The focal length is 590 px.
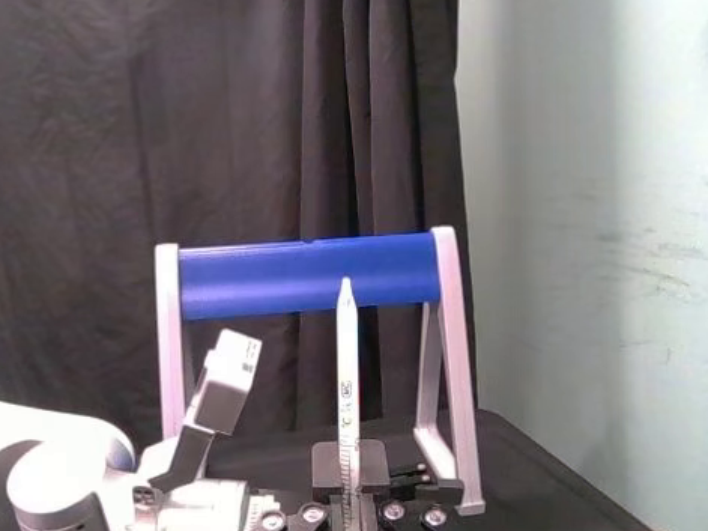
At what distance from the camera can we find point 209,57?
117.9 centimetres

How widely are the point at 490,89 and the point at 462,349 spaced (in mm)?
831

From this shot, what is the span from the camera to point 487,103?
128.3 centimetres

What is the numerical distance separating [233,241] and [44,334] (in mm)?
490

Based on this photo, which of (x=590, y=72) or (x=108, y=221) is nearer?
(x=590, y=72)

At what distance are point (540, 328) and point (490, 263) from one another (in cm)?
21.5

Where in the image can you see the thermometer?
(346,372)

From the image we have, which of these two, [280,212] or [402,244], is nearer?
[402,244]

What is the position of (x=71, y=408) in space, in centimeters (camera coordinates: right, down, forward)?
(-63.9, 32.4, 130.3)

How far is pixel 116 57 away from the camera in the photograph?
3.896 feet

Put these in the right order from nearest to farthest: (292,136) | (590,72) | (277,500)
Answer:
(277,500) → (590,72) → (292,136)

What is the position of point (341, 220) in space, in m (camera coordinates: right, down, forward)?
(-0.024, -0.085, 1.106)

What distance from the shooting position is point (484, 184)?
1339mm

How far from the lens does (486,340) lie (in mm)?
1420

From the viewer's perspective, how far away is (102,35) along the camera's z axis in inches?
46.56

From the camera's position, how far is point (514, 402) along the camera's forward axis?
1333mm

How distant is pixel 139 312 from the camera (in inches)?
49.71

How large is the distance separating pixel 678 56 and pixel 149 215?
0.982 metres
